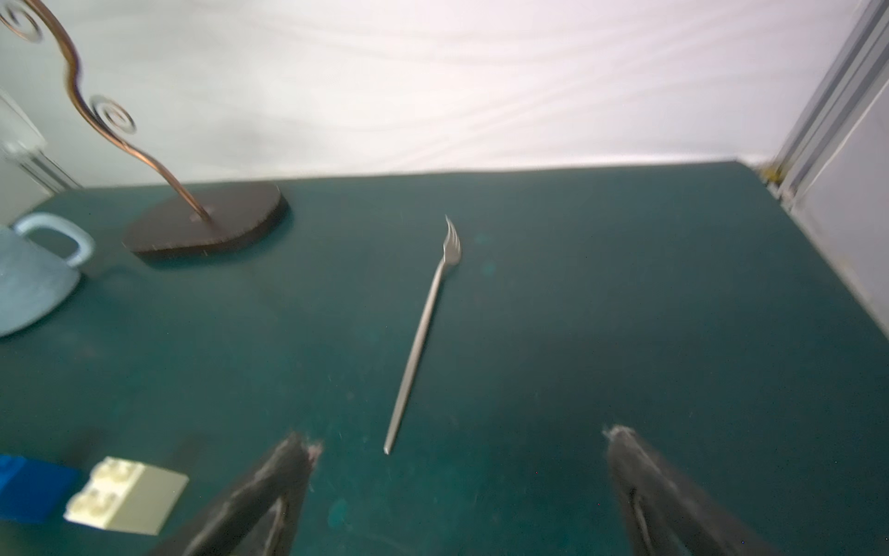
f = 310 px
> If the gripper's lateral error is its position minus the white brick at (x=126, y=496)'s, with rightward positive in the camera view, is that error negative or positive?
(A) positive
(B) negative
(A)
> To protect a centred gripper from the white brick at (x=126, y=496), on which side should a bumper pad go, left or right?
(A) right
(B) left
(B)
